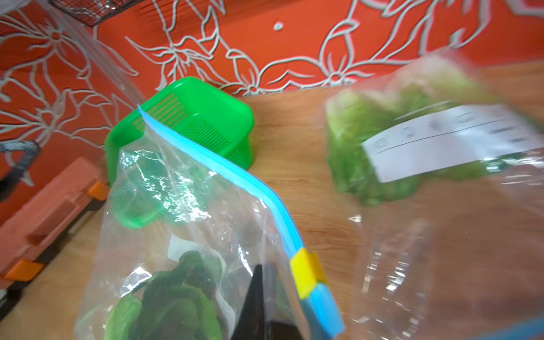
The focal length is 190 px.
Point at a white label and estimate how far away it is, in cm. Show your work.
Position in the image: (465, 133)
Edges: (445, 110), (457, 164)
Size in the image = √((457 − 445)² + (164 − 110)²) = 55 px
Actual size ≈ 5.7 cm
Distance from the camera = focal length × actual size ÷ size in the image = 190 × 5.7 ÷ 55 = 19.7 cm
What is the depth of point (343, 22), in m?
0.384
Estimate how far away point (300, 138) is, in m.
0.390
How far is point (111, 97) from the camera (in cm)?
70.2
